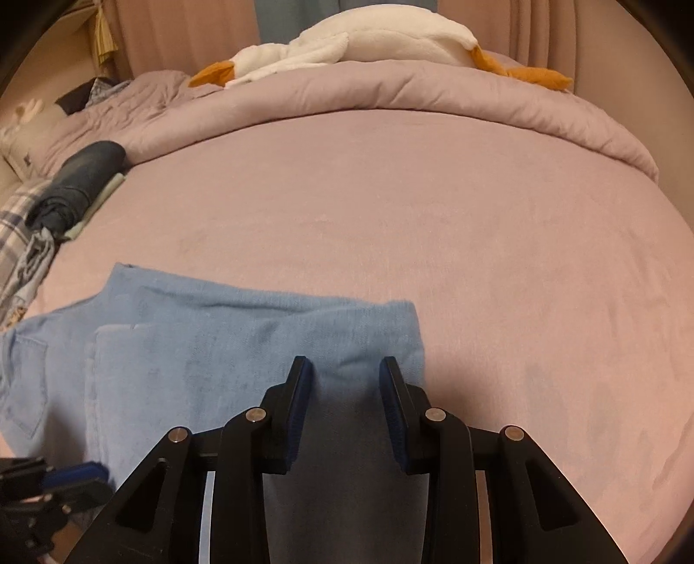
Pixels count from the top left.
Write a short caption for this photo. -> Gripper over blue clothing on a pink bed
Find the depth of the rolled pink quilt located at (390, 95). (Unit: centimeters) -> 31 centimeters
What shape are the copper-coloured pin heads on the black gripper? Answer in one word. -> Round
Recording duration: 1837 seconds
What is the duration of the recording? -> 1837 seconds
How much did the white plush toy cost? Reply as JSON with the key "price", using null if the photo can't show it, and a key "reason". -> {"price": null, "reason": "The photo does not show what the plush toy cost."}
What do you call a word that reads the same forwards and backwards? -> It is called a palindrome.
